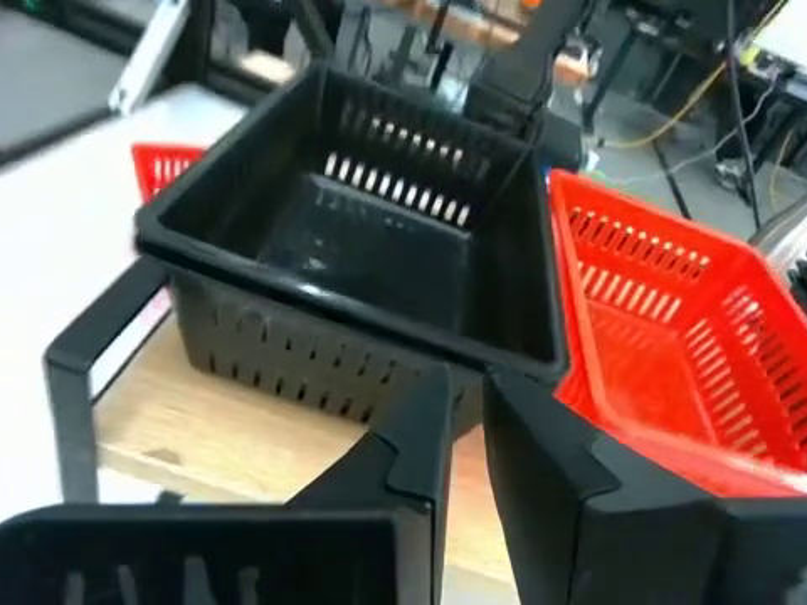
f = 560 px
Query: Is the black slotted basket at [347, 236] slimmer than 5 centimeters? (yes/no)
Result: no
Query: The black slotted basket at [347, 236] is fixed in place; which horizontal direction should the red basket at [708, 377] be shifted to reach it?
Result: left
Query: If you start at the red basket at [708, 377] and move toward the black slotted basket at [347, 236] in the picture, do you go down or up?
Result: up
